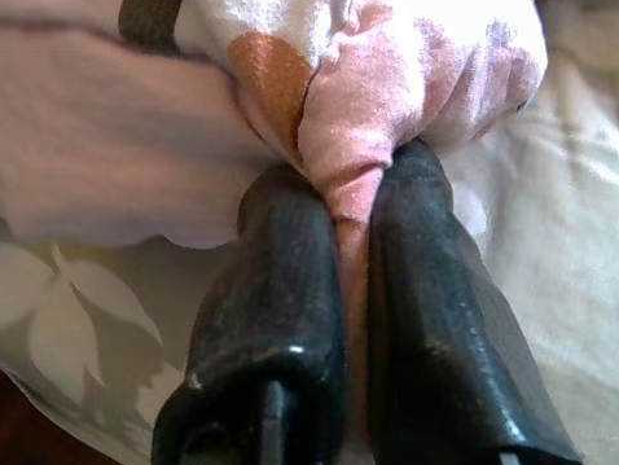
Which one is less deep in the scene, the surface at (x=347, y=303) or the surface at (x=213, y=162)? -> surface at (x=347, y=303)
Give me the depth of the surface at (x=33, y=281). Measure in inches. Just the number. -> 7.3
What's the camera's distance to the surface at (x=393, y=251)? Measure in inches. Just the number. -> 2.5
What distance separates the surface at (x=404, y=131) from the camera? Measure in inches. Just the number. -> 3.1
